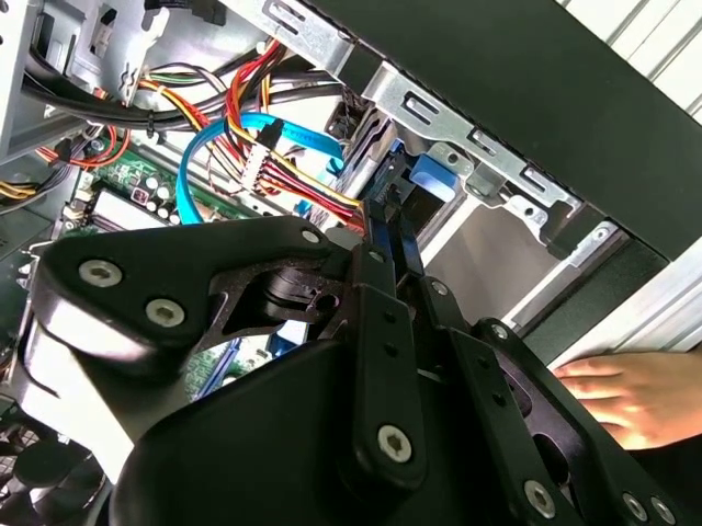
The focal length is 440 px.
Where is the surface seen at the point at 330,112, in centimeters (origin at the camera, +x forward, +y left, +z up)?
(29.4, 1.3, 10.1)

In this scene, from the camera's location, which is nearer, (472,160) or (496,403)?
(496,403)

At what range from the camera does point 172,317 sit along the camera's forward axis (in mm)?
71

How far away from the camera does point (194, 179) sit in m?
0.319

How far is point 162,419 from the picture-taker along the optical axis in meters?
0.064

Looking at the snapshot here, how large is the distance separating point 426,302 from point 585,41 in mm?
86

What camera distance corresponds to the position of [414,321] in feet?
0.390

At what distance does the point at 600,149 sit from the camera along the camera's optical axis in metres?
0.135

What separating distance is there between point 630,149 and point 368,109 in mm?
161

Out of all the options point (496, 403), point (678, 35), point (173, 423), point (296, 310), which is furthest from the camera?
point (678, 35)

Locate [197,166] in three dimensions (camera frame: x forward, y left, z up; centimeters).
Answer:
(31.4, 11.0, 6.9)

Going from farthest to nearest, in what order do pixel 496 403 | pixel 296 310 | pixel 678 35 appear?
pixel 678 35
pixel 296 310
pixel 496 403

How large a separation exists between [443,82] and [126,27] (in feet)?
0.614

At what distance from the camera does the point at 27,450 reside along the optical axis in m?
0.329

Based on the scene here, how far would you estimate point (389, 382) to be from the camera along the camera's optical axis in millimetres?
75

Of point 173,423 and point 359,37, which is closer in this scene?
point 173,423

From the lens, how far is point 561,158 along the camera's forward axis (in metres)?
0.137

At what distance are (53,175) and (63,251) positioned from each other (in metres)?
0.288

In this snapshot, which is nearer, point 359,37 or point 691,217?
point 359,37

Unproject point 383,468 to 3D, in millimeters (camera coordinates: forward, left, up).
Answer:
(60, -5, -29)

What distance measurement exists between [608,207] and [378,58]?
9.0cm

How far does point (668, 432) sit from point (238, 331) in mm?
412

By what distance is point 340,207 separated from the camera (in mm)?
167
